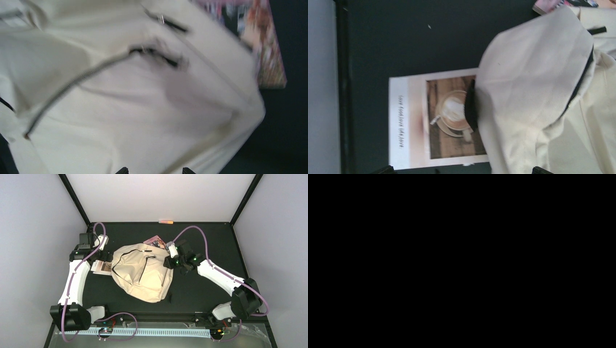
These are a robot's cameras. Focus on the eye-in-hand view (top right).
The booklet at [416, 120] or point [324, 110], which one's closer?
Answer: booklet at [416, 120]
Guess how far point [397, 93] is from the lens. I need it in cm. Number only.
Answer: 28.0
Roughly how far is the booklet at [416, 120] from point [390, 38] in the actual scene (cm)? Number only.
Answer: 20.8
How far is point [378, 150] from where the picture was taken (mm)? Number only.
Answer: 303
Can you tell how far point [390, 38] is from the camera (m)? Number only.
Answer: 0.356
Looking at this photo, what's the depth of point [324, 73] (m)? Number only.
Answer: 0.339
